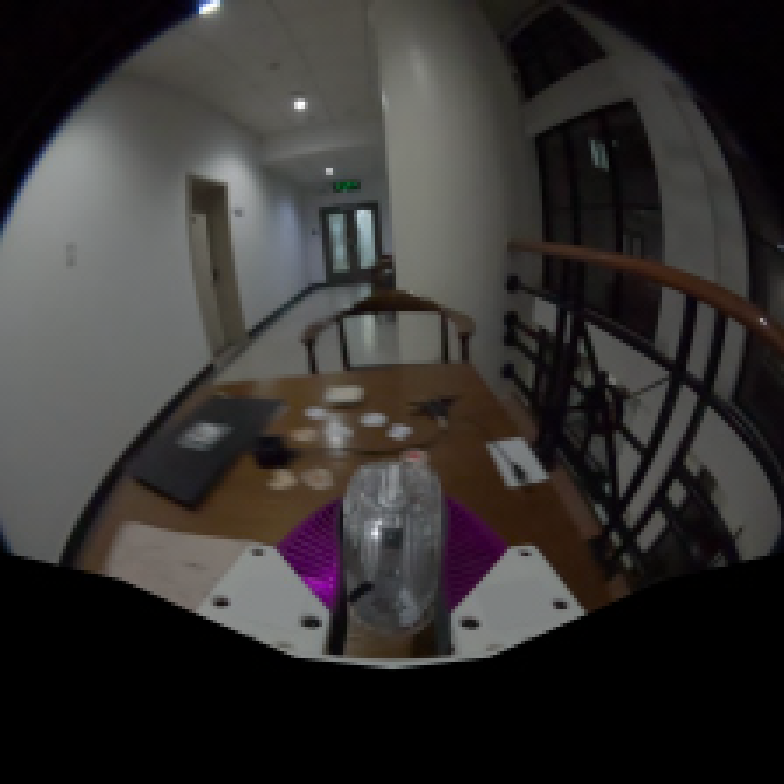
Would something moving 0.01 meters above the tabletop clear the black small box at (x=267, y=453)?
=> No.
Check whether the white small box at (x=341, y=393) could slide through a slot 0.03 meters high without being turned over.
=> Yes.
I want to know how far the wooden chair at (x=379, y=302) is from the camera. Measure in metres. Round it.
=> About 1.36 meters.
